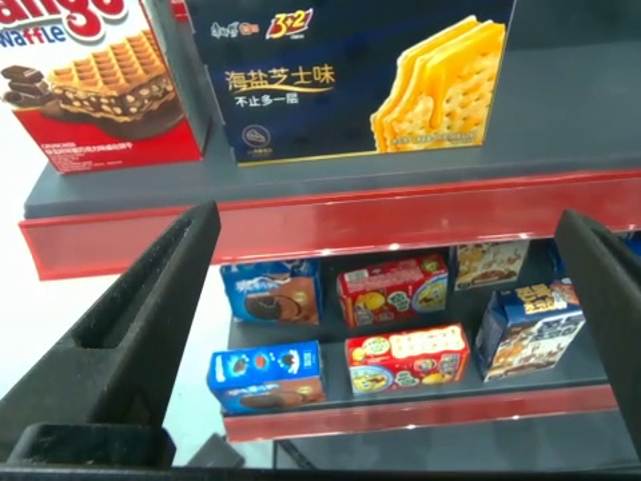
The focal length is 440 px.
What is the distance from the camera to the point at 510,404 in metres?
0.55

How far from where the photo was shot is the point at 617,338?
0.303 feet

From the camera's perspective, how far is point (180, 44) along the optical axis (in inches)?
9.76

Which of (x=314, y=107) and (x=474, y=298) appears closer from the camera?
(x=314, y=107)

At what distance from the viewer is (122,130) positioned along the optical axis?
263 millimetres

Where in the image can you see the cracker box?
(353, 80)

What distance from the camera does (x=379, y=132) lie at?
0.829ft

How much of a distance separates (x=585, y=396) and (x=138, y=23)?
617 mm

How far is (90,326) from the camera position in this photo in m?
0.09

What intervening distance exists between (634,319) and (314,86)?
0.610ft

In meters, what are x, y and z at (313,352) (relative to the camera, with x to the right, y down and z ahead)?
(-0.006, 0.127, 0.508)

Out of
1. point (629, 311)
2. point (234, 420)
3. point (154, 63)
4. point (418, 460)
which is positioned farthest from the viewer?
point (418, 460)

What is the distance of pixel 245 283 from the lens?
567 millimetres

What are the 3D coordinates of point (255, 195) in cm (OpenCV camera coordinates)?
(-3.6, -2.6, 26.1)

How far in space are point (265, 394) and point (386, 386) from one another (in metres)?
0.15

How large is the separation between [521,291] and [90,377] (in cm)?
47.8

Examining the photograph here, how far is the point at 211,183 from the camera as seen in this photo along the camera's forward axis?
0.866 ft
